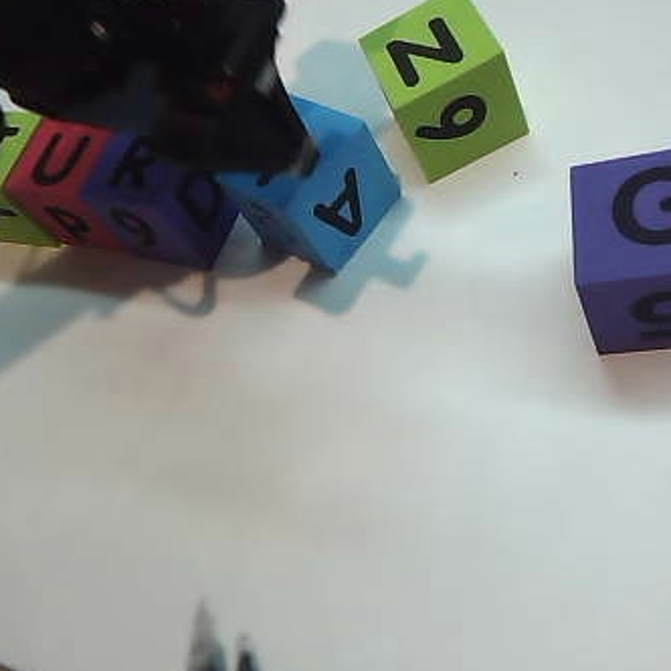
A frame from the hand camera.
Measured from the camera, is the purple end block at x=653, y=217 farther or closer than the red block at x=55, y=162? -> closer
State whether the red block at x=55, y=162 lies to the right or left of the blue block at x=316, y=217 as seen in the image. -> left
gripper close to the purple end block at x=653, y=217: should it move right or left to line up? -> right
